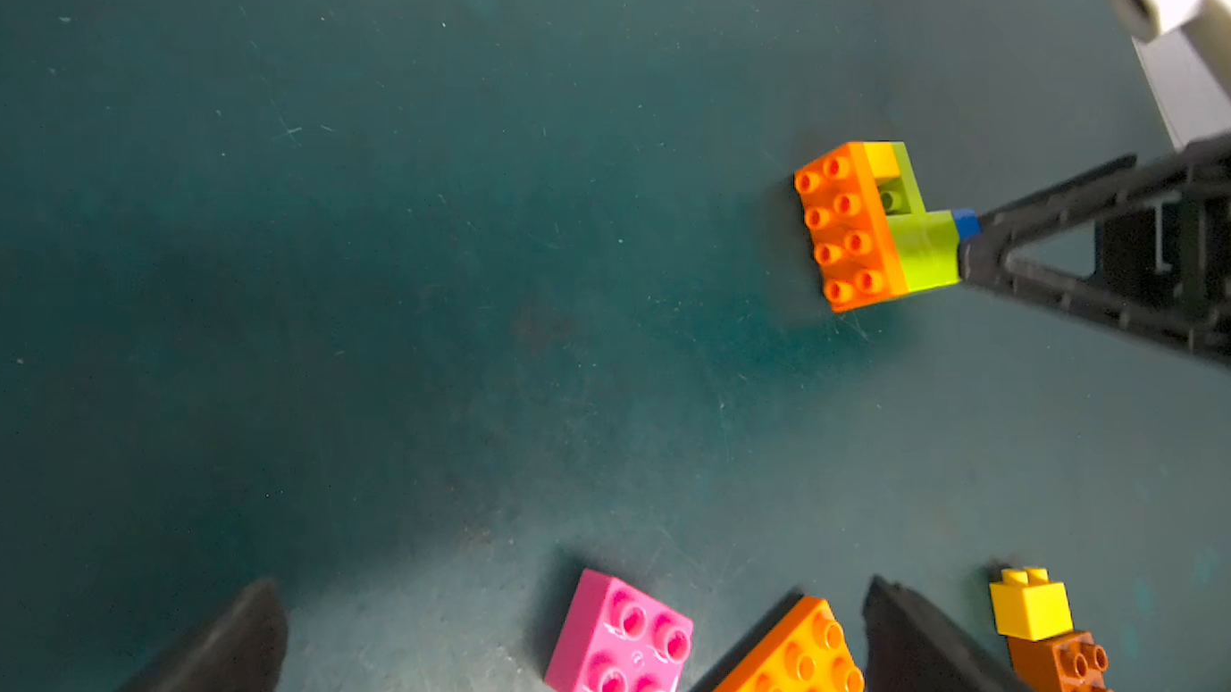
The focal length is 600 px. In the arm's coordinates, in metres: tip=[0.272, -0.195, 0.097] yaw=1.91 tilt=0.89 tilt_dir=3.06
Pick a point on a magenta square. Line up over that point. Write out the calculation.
Magenta square: at (622, 654)
Going straight down, the gripper lands at: (443, 568)
Offset right in the image: about 0.048 m
Offset up in the image: about -0.021 m
Image right, in the arm's axes = (cos(yaw), sin(yaw)) = (cos(1.91), sin(1.91)) = (-0.333, 0.943)
Image up, in the arm's axes = (-sin(yaw), cos(yaw)) = (-0.943, -0.333)
Move = offset right * image right + offset up * image up = 0.048 * (-0.333, 0.943) + (-0.021) * (-0.943, -0.333) = (0.004, 0.052) m
New position = tip + move = (0.272, -0.195) + (0.004, 0.052) = (0.276, -0.143) m
Distance to move = sqrt(0.004^2 + 0.052^2) = 0.052 m
Lined up already (within 0.02 m)? 0.052 >= 0.02, so no
